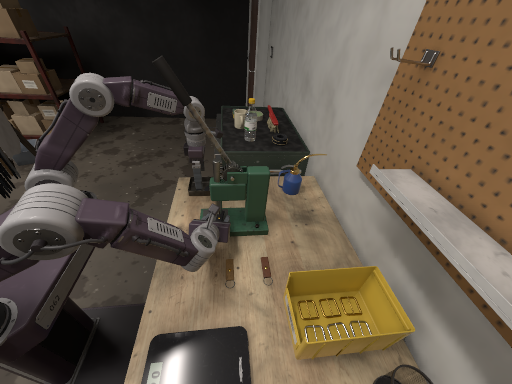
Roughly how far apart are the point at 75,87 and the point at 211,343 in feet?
2.202

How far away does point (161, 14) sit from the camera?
2.924m

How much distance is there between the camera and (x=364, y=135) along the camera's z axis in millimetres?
684

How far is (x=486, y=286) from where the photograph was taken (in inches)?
10.45

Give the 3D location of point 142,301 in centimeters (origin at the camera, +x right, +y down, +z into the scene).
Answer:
(-74.2, 71.6, 142.3)

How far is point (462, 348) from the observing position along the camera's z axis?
1.338 feet

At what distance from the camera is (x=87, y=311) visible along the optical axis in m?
1.137

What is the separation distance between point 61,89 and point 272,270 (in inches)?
137.88

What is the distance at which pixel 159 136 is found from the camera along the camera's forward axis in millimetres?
3226

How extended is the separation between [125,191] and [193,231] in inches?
81.00

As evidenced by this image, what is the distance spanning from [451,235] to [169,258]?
0.486 m

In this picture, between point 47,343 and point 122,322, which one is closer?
point 47,343

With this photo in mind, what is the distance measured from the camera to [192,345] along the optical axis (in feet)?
1.606

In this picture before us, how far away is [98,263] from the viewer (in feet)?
5.274

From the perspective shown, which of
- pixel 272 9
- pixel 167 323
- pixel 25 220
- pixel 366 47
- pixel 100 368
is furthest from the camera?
pixel 272 9

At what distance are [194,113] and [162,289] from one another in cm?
48.3

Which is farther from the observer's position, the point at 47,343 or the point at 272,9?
the point at 272,9

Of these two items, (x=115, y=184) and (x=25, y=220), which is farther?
(x=115, y=184)

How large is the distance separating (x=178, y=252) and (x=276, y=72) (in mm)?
1830

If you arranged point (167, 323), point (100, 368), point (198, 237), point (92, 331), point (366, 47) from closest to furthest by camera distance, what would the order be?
point (198, 237), point (167, 323), point (366, 47), point (100, 368), point (92, 331)

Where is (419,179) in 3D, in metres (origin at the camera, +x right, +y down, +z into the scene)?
(0.343, -0.026, 0.457)

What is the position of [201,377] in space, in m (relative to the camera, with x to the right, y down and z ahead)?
(-0.112, 0.382, 0.448)

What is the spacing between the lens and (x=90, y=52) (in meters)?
3.095
